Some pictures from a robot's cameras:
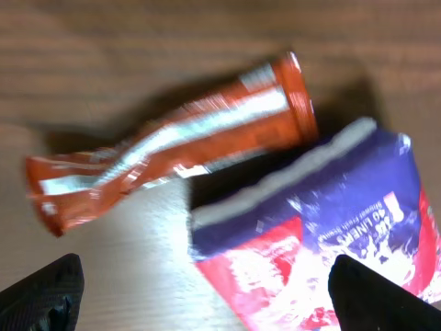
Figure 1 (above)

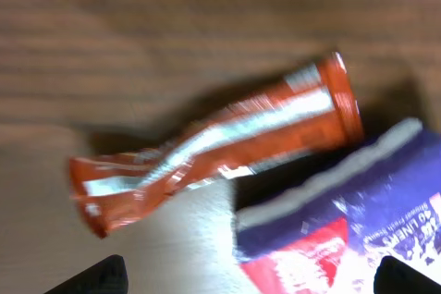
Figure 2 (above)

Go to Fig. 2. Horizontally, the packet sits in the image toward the right.
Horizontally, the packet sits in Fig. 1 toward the right.
